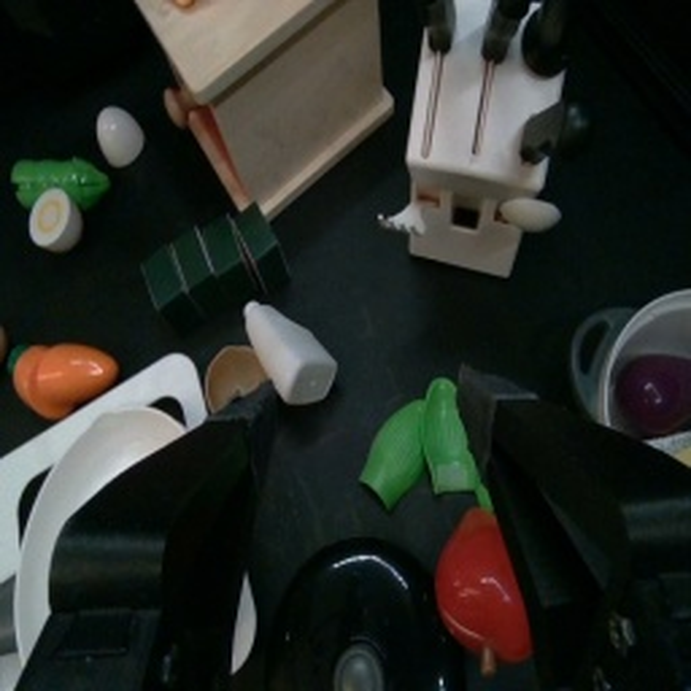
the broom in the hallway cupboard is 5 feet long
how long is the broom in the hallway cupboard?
5 feet
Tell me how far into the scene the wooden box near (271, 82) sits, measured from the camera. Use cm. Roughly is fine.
Roughly 29 cm.
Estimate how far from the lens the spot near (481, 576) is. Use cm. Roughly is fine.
Roughly 21 cm.
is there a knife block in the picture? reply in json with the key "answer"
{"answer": "yes"}
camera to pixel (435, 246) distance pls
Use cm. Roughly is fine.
Roughly 31 cm.
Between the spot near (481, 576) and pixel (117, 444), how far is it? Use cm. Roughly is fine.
Roughly 22 cm.
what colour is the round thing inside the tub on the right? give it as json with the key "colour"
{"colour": "purple"}
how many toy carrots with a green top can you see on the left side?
there's one.
